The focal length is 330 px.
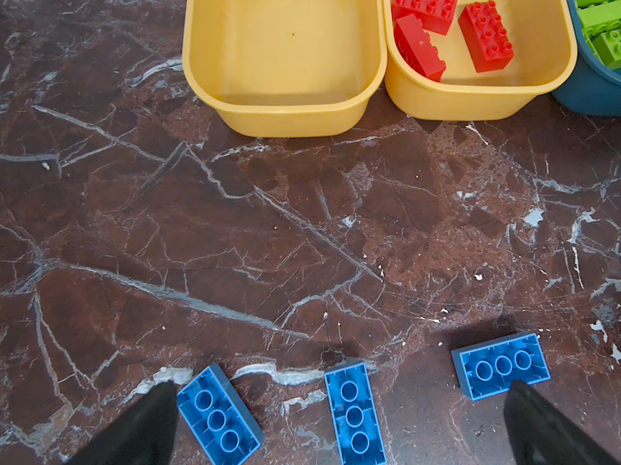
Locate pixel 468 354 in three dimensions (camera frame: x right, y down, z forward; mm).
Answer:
(127, 91, 259)

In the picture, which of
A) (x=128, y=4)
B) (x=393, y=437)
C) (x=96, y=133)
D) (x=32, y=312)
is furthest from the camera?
(x=128, y=4)

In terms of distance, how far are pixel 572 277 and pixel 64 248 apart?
44.6cm

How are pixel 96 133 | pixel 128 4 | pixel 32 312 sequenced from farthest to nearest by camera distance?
pixel 128 4, pixel 96 133, pixel 32 312

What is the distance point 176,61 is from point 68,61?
0.107 m

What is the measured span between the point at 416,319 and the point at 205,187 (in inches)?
8.56

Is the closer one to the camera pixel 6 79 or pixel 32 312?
pixel 32 312

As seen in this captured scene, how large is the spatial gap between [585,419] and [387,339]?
169 millimetres

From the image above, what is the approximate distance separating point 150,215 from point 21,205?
114 millimetres

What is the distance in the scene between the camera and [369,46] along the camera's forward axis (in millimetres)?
293

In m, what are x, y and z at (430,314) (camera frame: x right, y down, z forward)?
(0.104, 0.065, 0.279)

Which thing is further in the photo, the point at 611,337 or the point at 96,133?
the point at 96,133

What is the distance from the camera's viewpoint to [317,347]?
27.9cm

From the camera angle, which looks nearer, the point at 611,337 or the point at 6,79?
the point at 611,337

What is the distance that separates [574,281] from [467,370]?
5.08 inches

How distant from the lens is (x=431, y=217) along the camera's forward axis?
296mm

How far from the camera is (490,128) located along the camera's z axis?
12.22 inches

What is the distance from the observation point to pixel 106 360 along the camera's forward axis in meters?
0.286

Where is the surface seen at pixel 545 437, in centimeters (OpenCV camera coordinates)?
(5.4, 4.4, 7.3)

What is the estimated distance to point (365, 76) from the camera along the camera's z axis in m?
0.308

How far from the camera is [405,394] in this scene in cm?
26.7

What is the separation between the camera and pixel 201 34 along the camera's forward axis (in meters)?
0.292

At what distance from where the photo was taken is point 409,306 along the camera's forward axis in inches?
11.06
